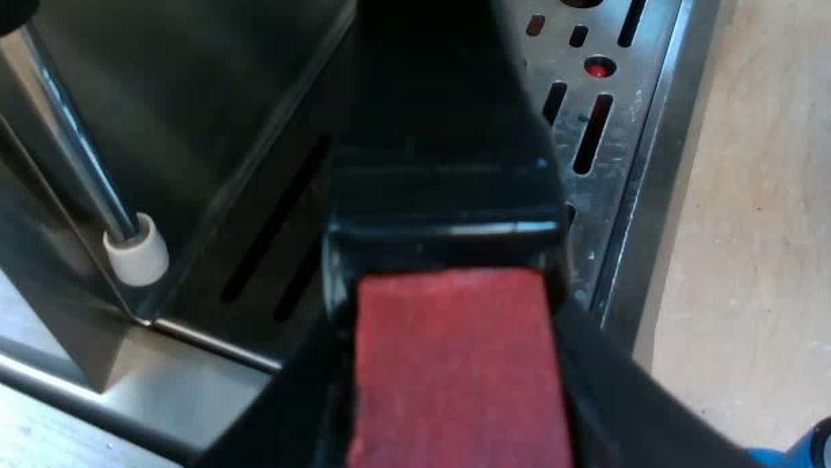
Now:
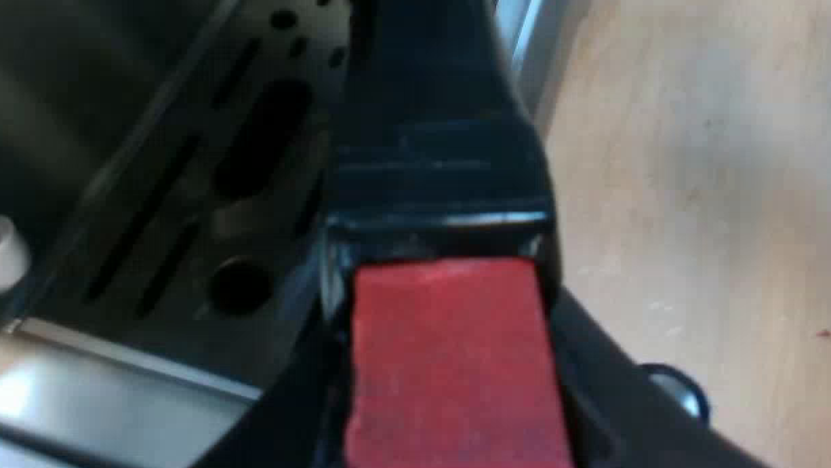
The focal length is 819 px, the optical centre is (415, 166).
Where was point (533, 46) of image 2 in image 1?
[682, 55]
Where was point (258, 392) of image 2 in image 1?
hidden
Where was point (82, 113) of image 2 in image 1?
[222, 106]
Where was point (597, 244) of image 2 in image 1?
[744, 270]
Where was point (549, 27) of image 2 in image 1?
[701, 33]
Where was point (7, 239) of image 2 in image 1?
[151, 235]
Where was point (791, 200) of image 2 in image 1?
out of view
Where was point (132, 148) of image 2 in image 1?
[264, 145]
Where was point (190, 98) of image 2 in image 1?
[322, 95]
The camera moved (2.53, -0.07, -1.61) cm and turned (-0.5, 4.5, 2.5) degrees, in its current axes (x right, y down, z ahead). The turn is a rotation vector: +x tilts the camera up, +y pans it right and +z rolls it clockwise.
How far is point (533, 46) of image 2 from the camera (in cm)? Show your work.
Same point in image 1: (682, 55)
Lens distortion: small
Without the rotation = (682, 55) rotated by (0.5, -4.5, -2.5) degrees = (608, 40)
Shift in x = 608 - 533 = 75 px
Pixels from centre = 608 - 415 = 193 px
Depth = (focal length * move right - pixels from centre * move ahead) / shift = (819 * 2.53 - 193 * (-1.61)) / 75 = (2072.07 - (-310.73)) / 75 = 2382.8 / 75 = 31.8 cm
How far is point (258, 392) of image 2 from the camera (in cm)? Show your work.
Same point in image 1: hidden, so can't triangulate
Depth ~ 22.2 cm
